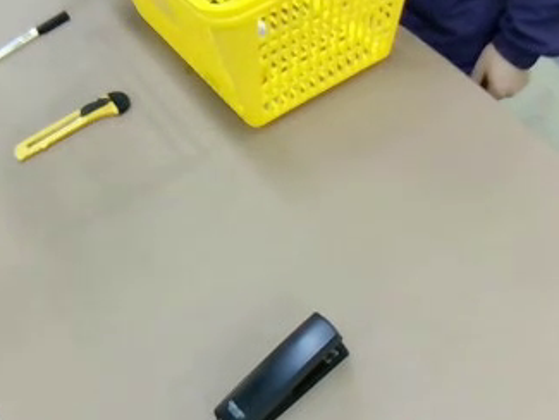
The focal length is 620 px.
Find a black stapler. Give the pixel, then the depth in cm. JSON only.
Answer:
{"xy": [282, 377], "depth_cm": 45.4}

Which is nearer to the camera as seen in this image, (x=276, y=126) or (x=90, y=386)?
(x=90, y=386)

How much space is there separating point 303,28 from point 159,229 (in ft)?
0.772

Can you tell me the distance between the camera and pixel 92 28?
79.2cm

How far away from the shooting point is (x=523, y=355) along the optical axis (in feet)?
1.622

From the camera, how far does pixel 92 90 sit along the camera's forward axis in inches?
28.35

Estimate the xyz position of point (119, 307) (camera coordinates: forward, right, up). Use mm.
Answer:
(553, -146, -89)

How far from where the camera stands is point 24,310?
0.559 meters

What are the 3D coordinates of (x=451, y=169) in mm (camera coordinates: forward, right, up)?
(606, 171, 41)

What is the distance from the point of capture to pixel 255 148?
64.2 cm

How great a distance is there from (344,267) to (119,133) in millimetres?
297

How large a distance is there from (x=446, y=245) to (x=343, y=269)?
9.9 centimetres

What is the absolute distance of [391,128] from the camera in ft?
2.106

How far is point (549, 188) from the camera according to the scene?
58.4cm

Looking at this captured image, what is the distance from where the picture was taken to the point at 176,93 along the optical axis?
700 millimetres

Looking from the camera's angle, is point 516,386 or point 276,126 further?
point 276,126

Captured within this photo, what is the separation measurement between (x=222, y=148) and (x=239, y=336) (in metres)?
0.211
